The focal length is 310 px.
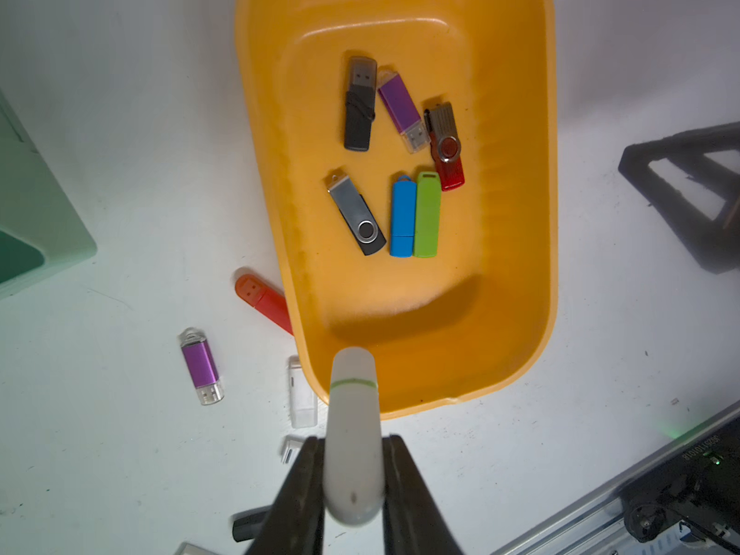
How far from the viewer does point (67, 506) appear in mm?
229

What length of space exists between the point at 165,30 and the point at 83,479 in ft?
0.991

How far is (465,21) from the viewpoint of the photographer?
0.207 meters

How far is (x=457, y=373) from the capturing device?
226 mm

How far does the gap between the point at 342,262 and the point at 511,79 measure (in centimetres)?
15.5

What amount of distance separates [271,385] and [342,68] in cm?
22.0

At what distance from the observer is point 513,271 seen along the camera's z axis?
230 mm

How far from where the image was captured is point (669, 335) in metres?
0.317

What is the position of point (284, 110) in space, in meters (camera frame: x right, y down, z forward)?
(-0.057, -0.103, 0.201)

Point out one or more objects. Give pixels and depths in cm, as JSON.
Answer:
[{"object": "white flash drive", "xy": [354, 404], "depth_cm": 9.3}, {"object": "red drive", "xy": [263, 302], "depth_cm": 21.9}, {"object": "storage box", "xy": [527, 269], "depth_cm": 21.7}, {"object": "bench", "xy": [61, 456], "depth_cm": 22.1}, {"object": "purple drive", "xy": [200, 365], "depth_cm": 22.0}]

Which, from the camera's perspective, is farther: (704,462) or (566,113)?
(704,462)

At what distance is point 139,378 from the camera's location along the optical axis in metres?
0.220

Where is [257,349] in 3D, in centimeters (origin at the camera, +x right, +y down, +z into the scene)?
(-8.6, 5.1, 23.4)

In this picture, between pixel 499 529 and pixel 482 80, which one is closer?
pixel 482 80

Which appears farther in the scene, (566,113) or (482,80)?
(566,113)

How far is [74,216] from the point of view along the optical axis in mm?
186

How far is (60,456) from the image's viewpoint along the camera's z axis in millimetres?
220

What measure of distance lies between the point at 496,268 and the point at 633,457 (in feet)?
0.920
